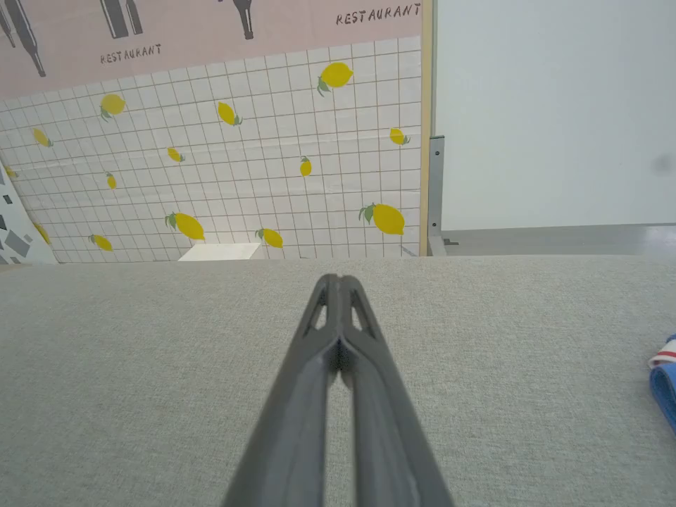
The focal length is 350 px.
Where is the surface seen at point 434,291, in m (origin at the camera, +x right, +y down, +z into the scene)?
(0.098, 0.039, 0.357)

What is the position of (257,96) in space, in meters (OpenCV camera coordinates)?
(-0.194, -0.380, 0.834)

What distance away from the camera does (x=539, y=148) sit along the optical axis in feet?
3.23

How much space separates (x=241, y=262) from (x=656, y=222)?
48.00 inches

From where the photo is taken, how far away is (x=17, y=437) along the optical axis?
0.791 ft

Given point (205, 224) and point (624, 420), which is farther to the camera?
point (205, 224)

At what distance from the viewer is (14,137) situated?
97.7cm

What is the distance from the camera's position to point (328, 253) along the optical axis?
39.59 inches

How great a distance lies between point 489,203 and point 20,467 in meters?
1.13

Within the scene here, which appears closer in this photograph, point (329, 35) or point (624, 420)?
point (624, 420)

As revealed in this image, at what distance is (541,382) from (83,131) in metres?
1.18

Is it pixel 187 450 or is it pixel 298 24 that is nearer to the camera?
pixel 187 450

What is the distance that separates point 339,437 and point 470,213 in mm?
1003

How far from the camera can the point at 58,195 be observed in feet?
3.48

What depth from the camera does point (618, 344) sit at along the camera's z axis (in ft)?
0.88

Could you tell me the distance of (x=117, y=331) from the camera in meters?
0.34

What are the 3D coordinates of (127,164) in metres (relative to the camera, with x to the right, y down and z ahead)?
(-0.602, -0.255, 0.969)

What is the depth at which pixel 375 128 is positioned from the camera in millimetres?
833

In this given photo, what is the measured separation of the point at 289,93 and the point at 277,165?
0.585ft

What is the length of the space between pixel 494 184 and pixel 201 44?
2.863ft

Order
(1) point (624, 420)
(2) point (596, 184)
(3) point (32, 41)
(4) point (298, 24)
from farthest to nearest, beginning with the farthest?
(2) point (596, 184) → (3) point (32, 41) → (4) point (298, 24) → (1) point (624, 420)

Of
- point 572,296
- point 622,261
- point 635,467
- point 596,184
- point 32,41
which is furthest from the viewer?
point 596,184

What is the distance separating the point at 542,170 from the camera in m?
1.01
